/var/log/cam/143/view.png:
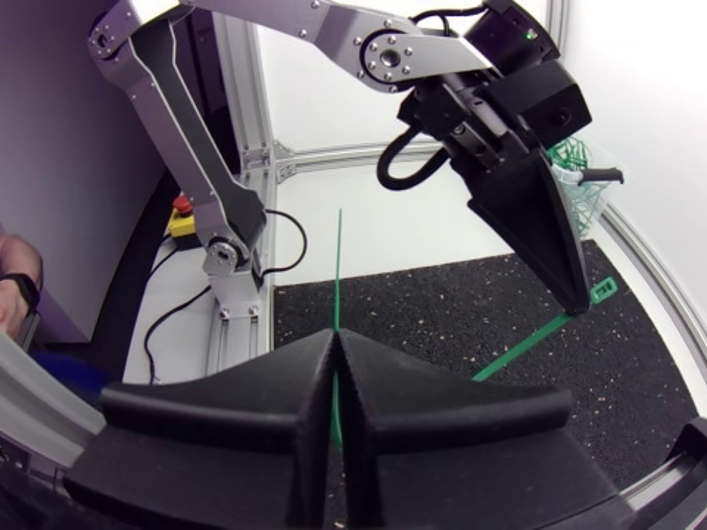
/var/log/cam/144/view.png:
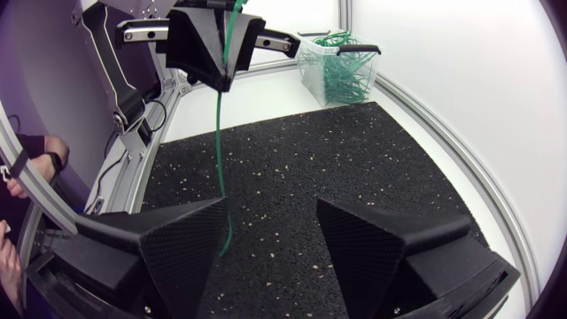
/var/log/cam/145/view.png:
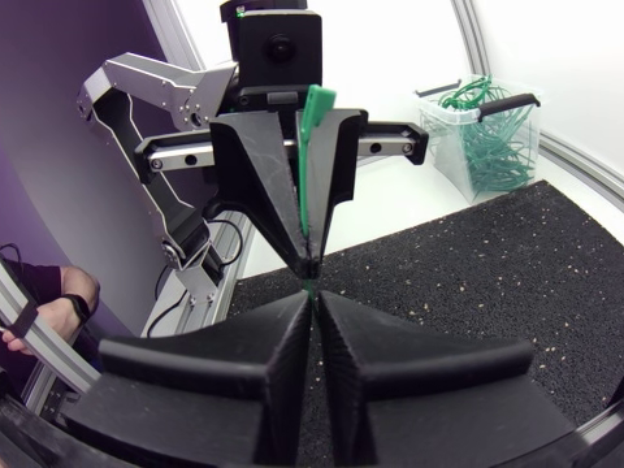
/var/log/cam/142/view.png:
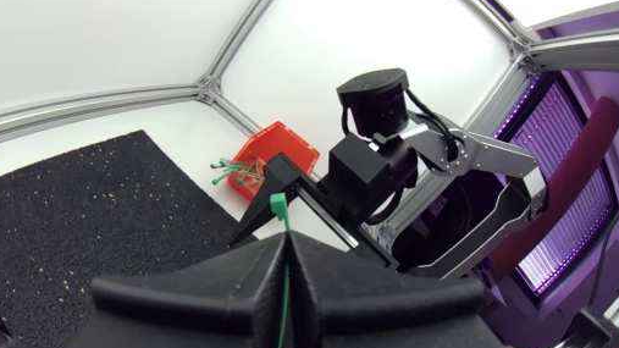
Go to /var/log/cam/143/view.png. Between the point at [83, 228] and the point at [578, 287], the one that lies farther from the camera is the point at [83, 228].
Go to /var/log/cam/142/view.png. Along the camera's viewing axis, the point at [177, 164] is 51.9 centimeters out.
